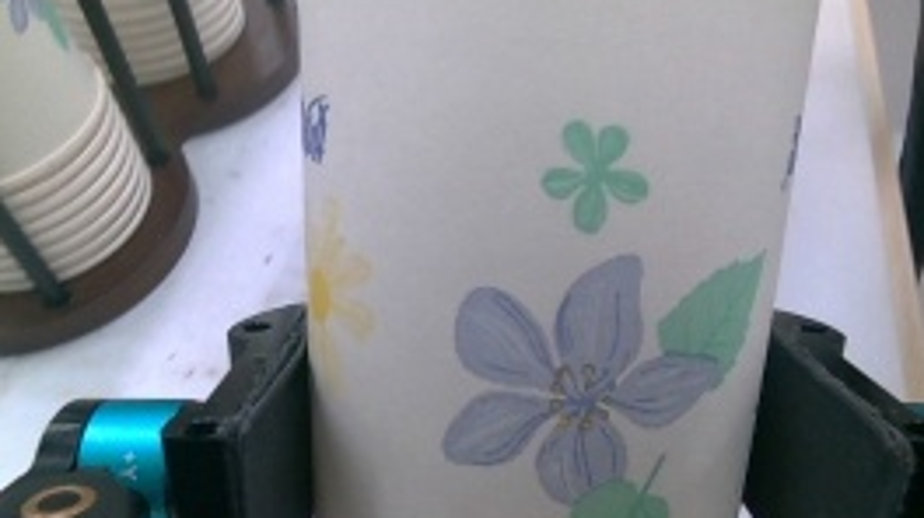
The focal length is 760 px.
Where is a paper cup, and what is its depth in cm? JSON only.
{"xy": [554, 75], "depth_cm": 6.1}
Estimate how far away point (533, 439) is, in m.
0.071
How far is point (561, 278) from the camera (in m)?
0.066
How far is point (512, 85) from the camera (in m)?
0.062
